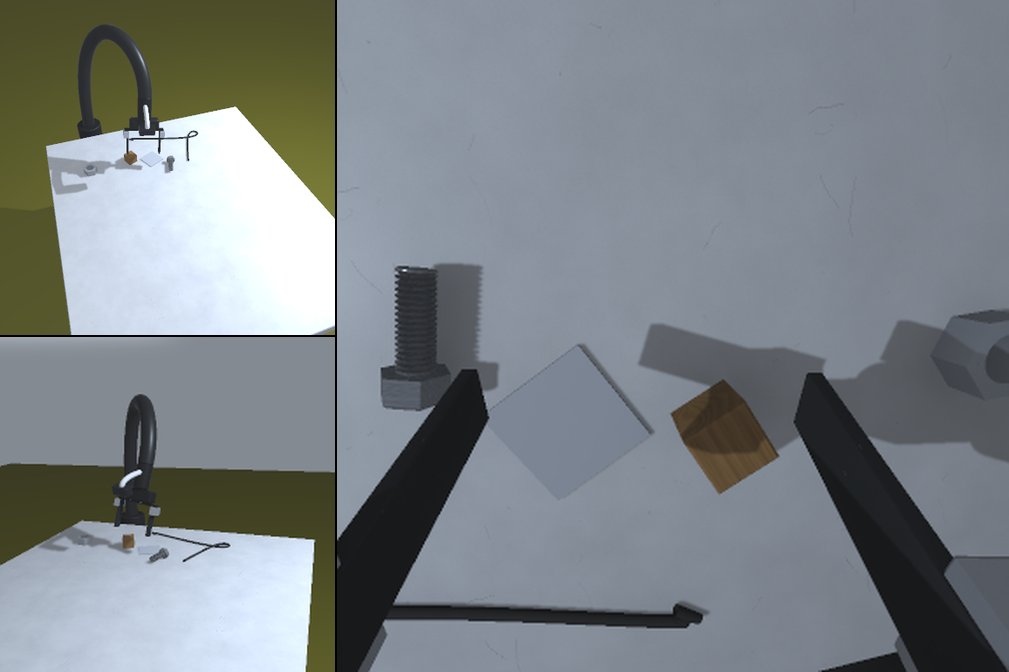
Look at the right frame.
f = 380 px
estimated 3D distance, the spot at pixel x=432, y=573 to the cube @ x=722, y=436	17.0 cm
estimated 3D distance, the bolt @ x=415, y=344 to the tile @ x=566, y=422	7.5 cm
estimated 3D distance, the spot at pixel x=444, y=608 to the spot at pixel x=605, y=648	9.4 cm
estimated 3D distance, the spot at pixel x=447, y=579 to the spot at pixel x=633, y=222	20.8 cm
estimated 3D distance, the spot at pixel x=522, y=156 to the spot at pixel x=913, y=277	19.5 cm
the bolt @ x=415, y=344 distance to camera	14.6 cm
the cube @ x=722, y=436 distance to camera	16.6 cm
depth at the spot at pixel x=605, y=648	21.9 cm
